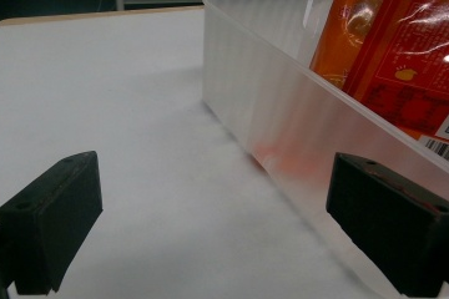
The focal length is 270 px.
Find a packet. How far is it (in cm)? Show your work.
Location: (352, 13)
Endpoints: (324, 28), (360, 44)
Size in pixels = sqrt((360 - 324)^2 + (44 - 28)^2) = 39 px
Physical size: about 2.7 cm
Depth = focal length * physical size / size in pixels = 270 * 2.7 / 39 = 18.7 cm
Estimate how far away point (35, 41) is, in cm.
31.7
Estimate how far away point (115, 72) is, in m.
0.287
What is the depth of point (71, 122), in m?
0.230
